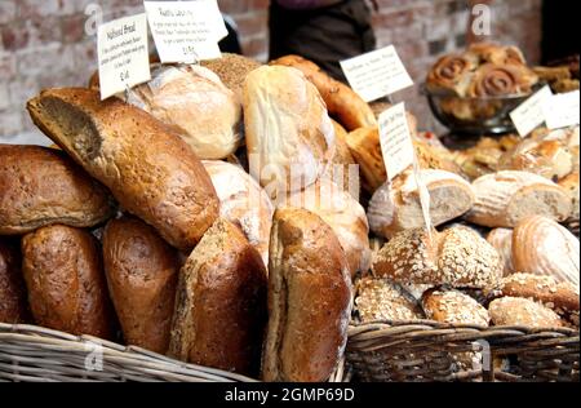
the loaf of bread at (132, 160) measured width	0.1 m
the price tag sign at (123, 54) length estimate	0.1 m
the loaf of bread at (132, 160) distance to camera	1.6 m
measured depth of the price tag sign at (123, 54)	1.7 m
